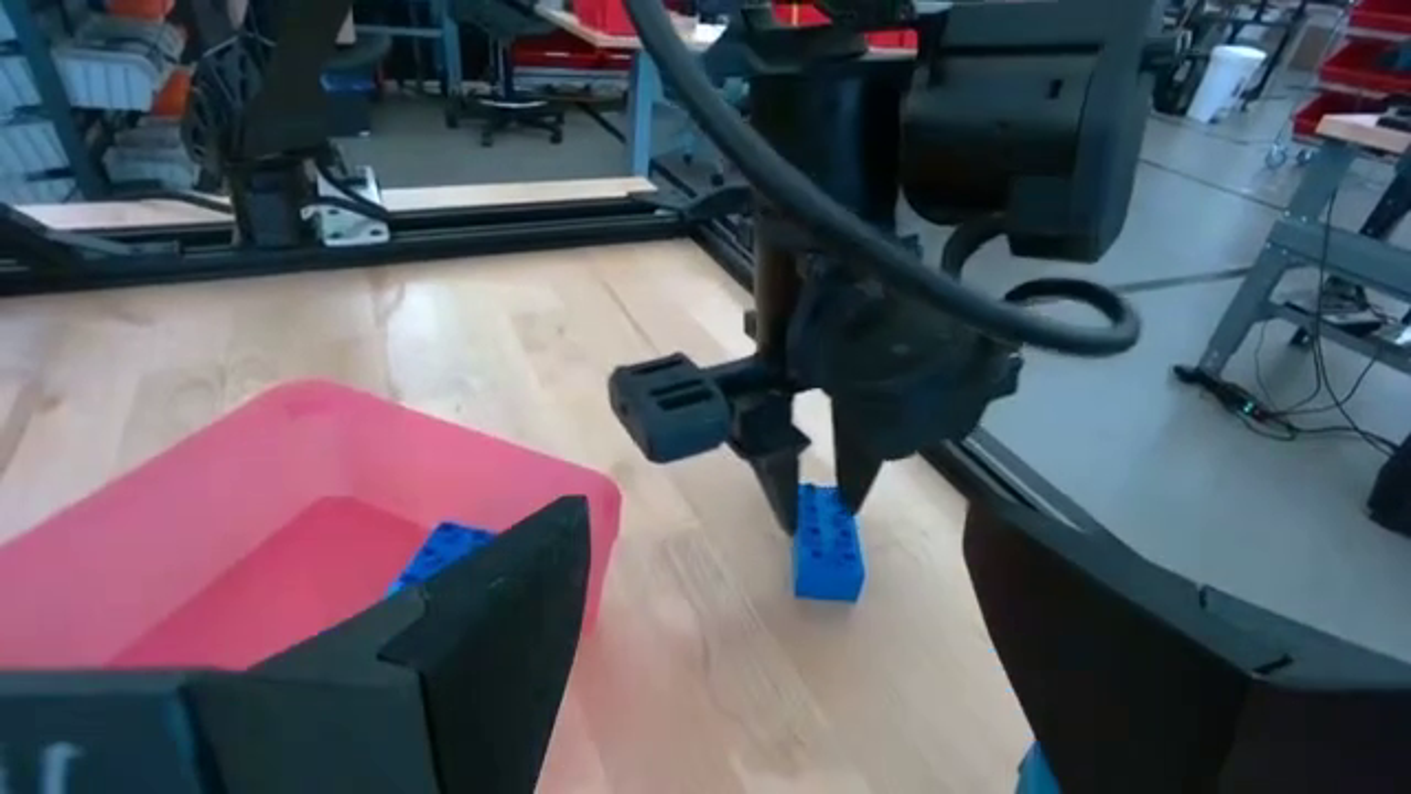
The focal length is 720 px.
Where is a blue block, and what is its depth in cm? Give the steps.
Location: (830, 572)
Opposite edges: (794, 543), (858, 543)
Size in the image = 858 - 794 = 64 px
Real size ≈ 3.2 cm
Depth = focal length × real size / size in the image = 720 × 3.2 / 64 = 36.0 cm
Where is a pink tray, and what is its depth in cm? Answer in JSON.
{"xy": [248, 541], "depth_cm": 33.4}
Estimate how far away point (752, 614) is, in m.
0.340
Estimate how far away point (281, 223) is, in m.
0.556
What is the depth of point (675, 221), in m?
0.701
